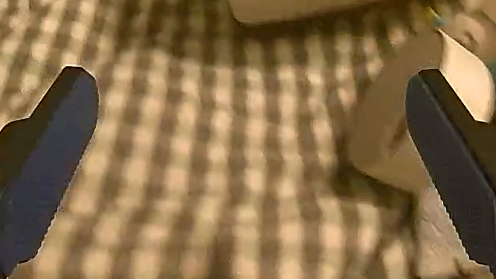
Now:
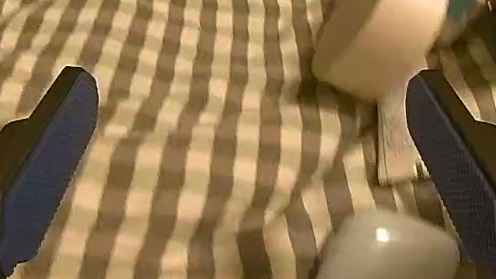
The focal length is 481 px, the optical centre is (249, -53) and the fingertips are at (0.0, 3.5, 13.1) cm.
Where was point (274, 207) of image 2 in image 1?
out of view
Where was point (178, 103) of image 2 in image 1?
[214, 198]
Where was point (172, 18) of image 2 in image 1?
[201, 99]
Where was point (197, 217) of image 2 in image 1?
out of view
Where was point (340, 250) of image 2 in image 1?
out of view
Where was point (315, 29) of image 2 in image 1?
[348, 109]
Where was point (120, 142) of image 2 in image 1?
[160, 248]
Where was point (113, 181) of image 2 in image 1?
out of view
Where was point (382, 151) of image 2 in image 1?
[421, 246]
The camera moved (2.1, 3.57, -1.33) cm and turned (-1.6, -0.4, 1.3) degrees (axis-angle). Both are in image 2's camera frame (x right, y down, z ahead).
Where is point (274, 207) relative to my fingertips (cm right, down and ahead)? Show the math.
Match in image 1: out of view, so can't triangulate
Depth ≈ 16.8 cm
Right of the camera ≈ 1.0 cm
Down from the camera ≈ 10.2 cm
Offset = (right, down, depth) − fingertips = (1.0, 10.2, 16.8) − (0.0, 3.5, 13.1) = (1.0, 6.7, 3.7) cm
If I closed now, would that point be between the fingertips? no
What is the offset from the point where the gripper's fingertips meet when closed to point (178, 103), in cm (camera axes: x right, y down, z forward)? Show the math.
Match in image 1: (214, 198)
Lens distortion: too large to triangulate
Depth ≈ 21.0 cm
Right of the camera ≈ -3.3 cm
Down from the camera ≈ 7.1 cm
Offset = (right, down, depth) − fingertips = (-3.3, 7.1, 21.0) − (0.0, 3.5, 13.1) = (-3.3, 3.6, 7.9) cm
If I closed now, would that point be between the fingertips? no
